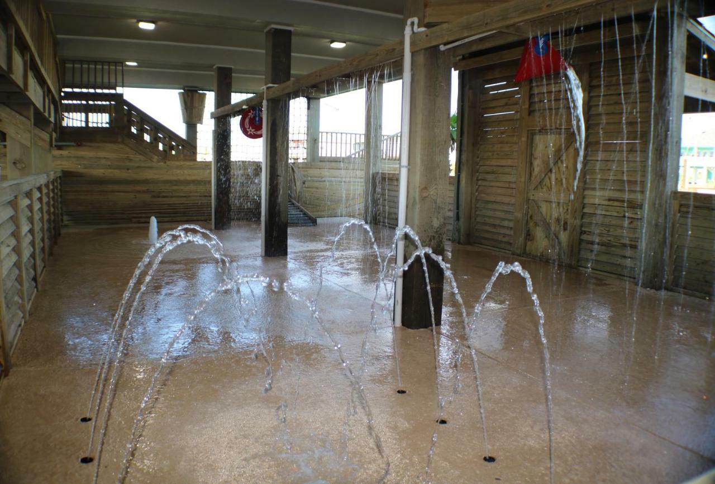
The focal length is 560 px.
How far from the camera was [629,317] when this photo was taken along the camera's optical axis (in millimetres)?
5586

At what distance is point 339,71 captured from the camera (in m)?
6.08

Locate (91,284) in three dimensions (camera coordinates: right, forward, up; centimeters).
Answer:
(-315, 659, -51)

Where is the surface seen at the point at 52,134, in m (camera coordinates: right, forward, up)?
(-5.66, 10.34, 1.99)

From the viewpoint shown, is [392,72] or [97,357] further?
[392,72]

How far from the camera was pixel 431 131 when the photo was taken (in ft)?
16.3

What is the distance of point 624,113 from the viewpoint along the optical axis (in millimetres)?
7234

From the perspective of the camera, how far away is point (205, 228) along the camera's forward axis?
1242cm

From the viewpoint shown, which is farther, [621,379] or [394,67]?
[394,67]

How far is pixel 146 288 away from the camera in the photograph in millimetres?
6531

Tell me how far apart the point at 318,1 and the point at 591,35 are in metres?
4.05

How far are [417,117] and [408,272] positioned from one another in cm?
141

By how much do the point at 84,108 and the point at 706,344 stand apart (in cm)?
1358

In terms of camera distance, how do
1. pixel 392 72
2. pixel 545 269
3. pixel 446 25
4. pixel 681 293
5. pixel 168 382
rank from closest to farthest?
pixel 168 382 < pixel 446 25 < pixel 681 293 < pixel 545 269 < pixel 392 72

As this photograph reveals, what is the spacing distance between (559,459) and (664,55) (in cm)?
543

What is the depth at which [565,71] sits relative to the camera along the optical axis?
8047 mm

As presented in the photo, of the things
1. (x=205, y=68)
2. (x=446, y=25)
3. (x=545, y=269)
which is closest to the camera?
(x=446, y=25)

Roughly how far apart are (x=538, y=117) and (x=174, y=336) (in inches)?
254

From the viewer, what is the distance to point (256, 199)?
14656 mm

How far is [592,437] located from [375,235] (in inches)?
350

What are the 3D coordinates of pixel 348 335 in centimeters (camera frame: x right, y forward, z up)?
(-8, 488, -81)

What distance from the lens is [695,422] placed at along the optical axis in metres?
3.32
